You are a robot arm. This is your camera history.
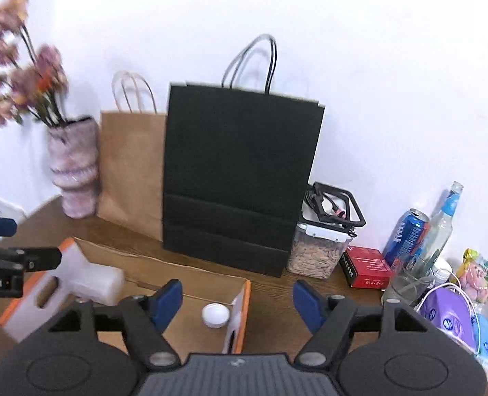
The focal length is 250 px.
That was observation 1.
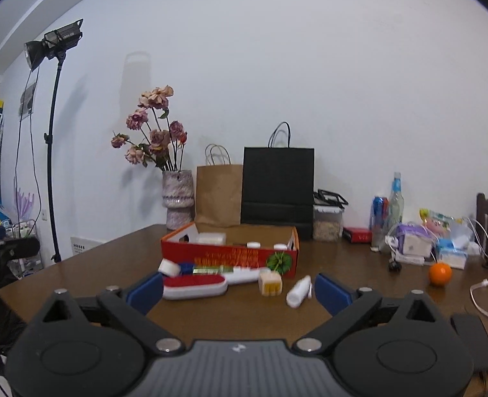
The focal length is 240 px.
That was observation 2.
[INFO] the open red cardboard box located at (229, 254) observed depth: 534 millimeters
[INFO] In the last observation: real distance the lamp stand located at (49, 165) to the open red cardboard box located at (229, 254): 981 millimeters
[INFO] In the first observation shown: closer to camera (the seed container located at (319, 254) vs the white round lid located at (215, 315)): the white round lid
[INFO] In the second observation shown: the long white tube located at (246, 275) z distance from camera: 491 millimeters
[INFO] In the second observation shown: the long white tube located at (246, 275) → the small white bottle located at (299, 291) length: 128 millimeters
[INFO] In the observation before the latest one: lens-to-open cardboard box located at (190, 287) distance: 401 millimeters
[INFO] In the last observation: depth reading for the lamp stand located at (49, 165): 844 millimeters
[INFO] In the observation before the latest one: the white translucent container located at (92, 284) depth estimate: 349 millimeters
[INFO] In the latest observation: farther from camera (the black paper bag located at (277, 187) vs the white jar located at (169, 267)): the black paper bag
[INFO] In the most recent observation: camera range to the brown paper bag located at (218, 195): 941 millimeters
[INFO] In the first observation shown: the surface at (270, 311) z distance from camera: 409 millimeters
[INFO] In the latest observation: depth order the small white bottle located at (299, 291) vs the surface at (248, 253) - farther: the surface at (248, 253)
